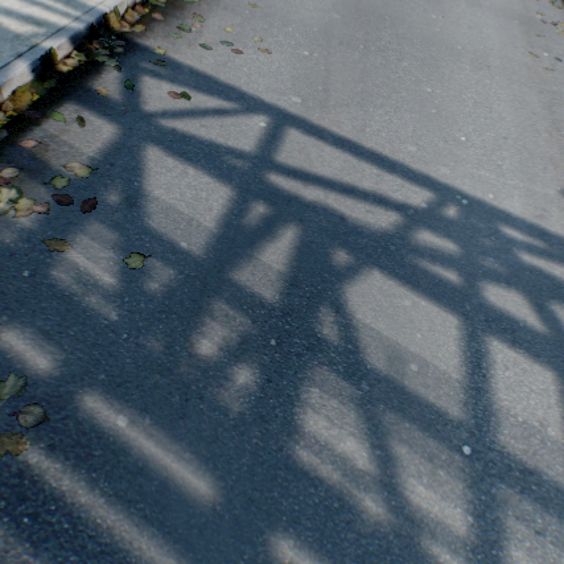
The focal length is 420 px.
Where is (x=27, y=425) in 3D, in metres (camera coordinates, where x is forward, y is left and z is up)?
(2.43, 1.36, -0.75)

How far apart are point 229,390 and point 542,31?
895 centimetres

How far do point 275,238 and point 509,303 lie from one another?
2.02 m

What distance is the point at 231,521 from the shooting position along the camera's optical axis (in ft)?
7.76

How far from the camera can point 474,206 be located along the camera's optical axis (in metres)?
4.13

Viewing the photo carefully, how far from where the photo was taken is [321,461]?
2.60 meters

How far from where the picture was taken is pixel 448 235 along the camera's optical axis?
3.83 meters

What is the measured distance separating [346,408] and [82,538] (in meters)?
1.53

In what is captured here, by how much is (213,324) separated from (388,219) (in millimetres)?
1885

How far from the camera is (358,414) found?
2785 millimetres

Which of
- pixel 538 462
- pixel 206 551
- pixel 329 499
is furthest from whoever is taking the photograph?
pixel 538 462

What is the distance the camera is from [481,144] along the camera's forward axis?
4789mm

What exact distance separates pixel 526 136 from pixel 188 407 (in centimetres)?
510

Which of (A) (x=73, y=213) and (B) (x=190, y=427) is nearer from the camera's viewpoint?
(B) (x=190, y=427)

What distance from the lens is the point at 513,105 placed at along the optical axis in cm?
550

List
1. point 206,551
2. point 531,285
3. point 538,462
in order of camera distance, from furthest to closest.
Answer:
1. point 531,285
2. point 538,462
3. point 206,551

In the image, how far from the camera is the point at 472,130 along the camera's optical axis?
4933 millimetres

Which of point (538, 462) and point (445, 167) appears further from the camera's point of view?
point (445, 167)

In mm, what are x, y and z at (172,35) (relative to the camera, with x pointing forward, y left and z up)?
(4899, 1346, 3046)

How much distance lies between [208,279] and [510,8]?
29.3 feet

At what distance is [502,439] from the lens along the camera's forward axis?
2.87 metres

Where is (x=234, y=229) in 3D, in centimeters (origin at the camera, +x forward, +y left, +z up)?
(342, 38, 44)
